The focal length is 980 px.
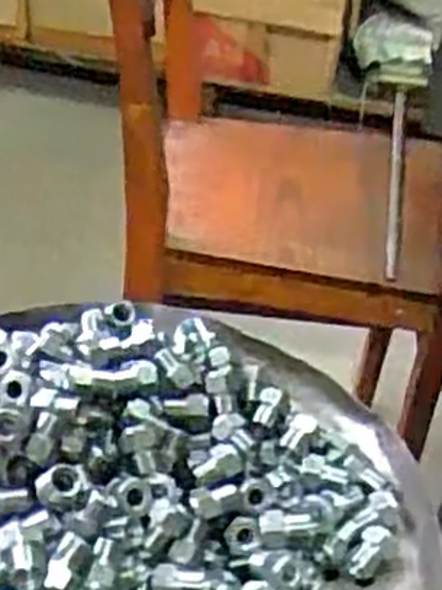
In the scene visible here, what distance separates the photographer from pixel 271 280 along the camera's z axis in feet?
3.45

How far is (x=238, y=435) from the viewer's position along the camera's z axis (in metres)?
0.60

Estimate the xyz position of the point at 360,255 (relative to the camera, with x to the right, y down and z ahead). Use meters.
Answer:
(0.147, -0.040, 1.058)

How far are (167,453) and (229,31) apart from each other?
1.98 m

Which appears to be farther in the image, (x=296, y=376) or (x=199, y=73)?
(x=199, y=73)

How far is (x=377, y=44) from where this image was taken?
2.43m

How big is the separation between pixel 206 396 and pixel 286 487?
0.08 m

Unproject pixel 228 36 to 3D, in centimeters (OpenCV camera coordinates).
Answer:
(1.6, -61.9, 242.6)

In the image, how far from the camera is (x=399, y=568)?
1.882ft

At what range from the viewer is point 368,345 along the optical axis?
1.43 metres

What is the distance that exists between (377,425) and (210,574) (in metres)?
0.18

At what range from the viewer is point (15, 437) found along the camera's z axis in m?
0.52

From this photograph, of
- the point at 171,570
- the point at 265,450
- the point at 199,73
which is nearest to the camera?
the point at 171,570

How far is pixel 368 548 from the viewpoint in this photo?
0.58 m

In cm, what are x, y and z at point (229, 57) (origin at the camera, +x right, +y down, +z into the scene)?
(2.0, -59.0, 250.6)

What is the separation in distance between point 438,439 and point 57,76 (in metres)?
1.91

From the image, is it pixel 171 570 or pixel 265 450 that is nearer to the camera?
pixel 171 570

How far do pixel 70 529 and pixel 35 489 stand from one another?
0.03m

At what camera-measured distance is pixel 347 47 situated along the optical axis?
248.4 centimetres

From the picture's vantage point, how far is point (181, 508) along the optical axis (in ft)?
1.80

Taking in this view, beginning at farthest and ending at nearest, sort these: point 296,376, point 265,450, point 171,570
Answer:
1. point 296,376
2. point 265,450
3. point 171,570

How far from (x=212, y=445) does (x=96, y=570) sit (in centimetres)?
12.5

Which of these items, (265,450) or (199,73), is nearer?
(265,450)
